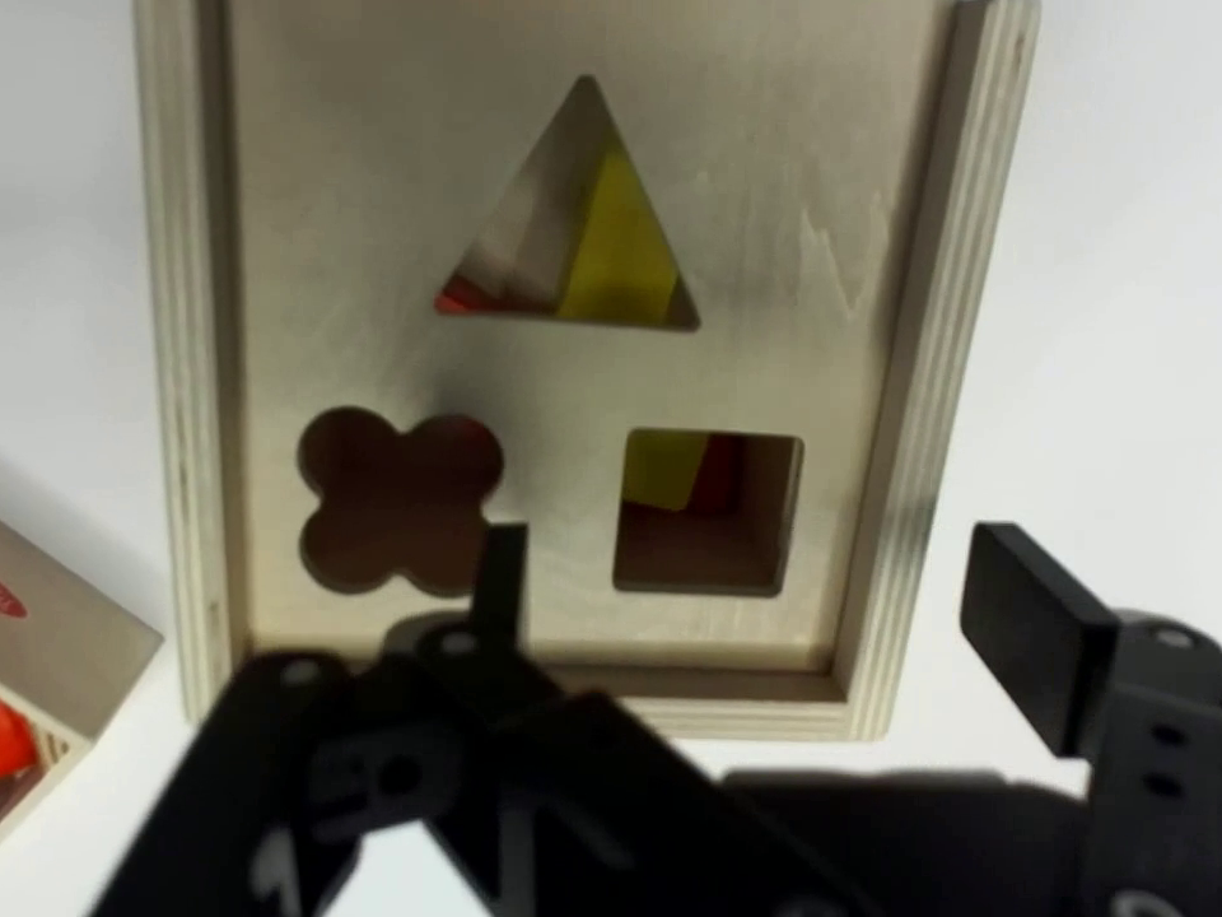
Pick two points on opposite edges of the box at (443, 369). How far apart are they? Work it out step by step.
True span ≈ 14.1 cm
Edges: (161, 369), (961, 369)
Apparent span = 961 - 161 = 800 px
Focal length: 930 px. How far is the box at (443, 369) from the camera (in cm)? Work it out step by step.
Depth = focal length * true span / apparent span = 930 * 14.1 / 800 = 16.4 cm
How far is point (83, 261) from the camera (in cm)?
28.7
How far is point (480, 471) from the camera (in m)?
0.180
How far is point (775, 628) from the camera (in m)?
0.193
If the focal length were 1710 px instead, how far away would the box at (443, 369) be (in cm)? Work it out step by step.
Depth = focal length * true span / apparent span = 1710 * 14.1 / 800 = 30.1 cm
